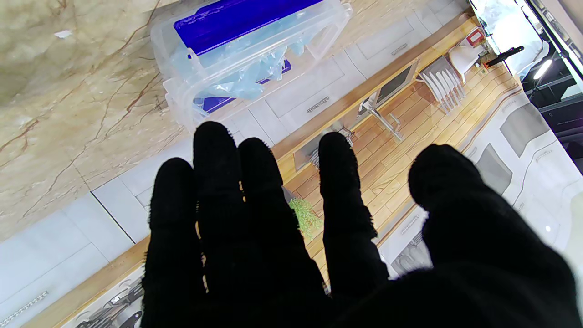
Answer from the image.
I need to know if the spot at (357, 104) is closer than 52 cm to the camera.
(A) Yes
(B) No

B

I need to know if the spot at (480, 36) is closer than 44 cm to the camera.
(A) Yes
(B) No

B

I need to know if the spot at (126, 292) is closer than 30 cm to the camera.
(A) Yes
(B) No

B

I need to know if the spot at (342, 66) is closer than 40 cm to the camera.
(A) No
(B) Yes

A

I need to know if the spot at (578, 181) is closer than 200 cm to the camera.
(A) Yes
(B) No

A

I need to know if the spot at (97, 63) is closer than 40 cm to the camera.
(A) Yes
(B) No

A

